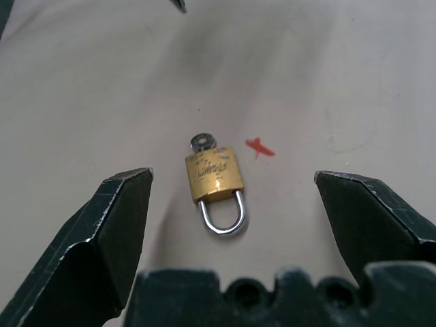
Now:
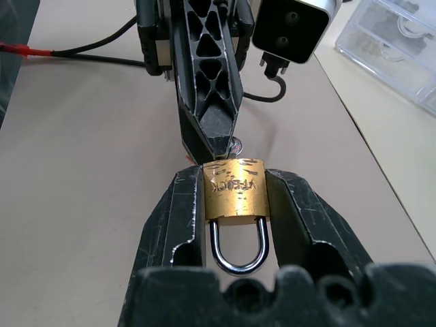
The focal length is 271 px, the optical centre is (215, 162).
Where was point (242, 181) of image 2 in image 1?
moved
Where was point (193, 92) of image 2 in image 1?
moved
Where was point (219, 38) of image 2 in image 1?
out of view
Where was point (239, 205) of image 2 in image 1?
moved
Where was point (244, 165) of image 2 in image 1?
moved
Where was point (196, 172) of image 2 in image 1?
on the gripper
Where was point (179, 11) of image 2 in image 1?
out of view
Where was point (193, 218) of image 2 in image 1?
on the gripper
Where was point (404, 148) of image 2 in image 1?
out of view
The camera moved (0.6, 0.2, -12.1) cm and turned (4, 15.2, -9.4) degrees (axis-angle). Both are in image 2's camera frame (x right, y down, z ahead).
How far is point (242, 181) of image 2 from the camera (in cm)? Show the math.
Same point in image 1: it moved, so can't triangulate
Depth by eye ~ 9.3 cm
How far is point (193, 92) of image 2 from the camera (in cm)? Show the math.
Same point in image 1: it moved, so can't triangulate
Depth by eye ~ 11.4 cm
